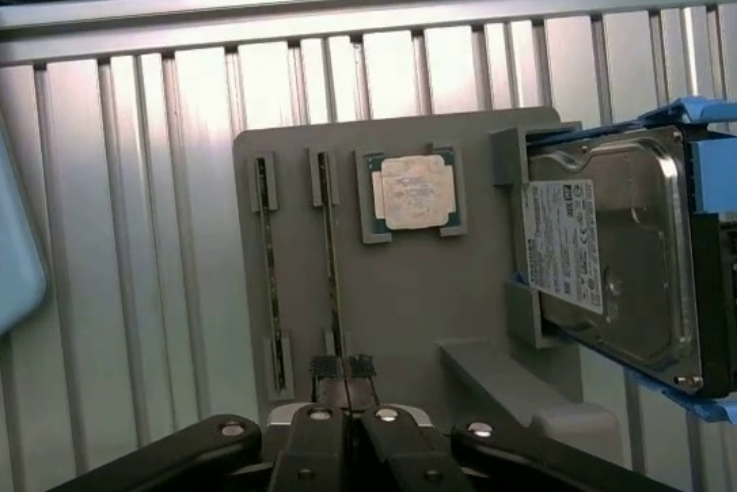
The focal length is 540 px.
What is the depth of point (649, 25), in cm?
35.0
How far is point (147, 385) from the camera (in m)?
0.334
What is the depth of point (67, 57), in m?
0.334
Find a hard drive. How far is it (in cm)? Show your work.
Location: (633, 273)
Edge pixels: (622, 132), (646, 373)
Apparent size = √((646 − 622)² + (373 − 132)²) = 242 px
Physical size ≈ 9.9 cm
Distance = focal length × physical size ÷ apparent size = 540 × 9.9 ÷ 242 = 22.1 cm
